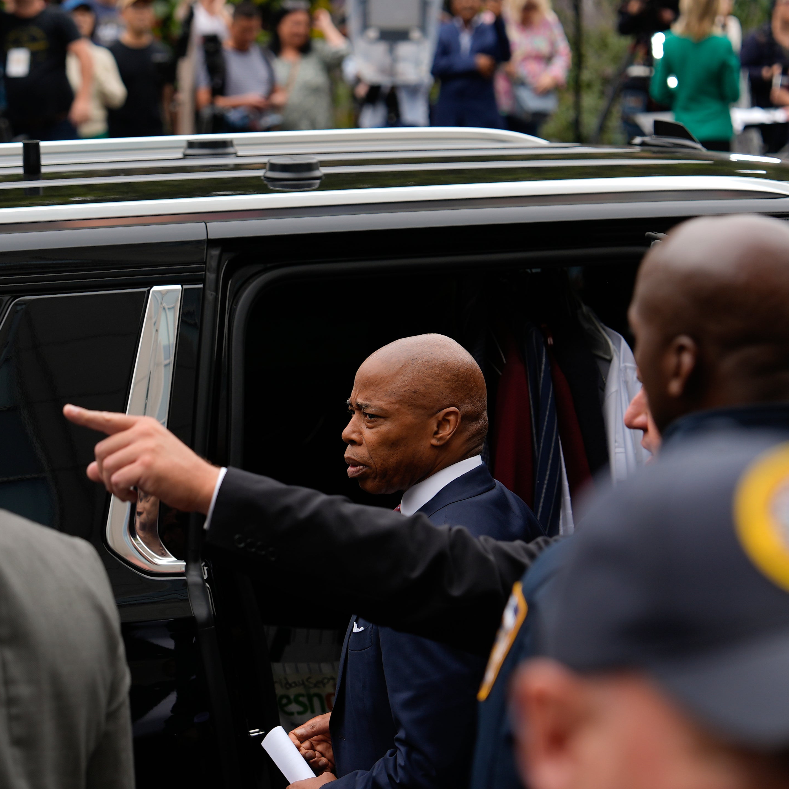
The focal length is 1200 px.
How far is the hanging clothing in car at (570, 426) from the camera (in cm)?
287.5
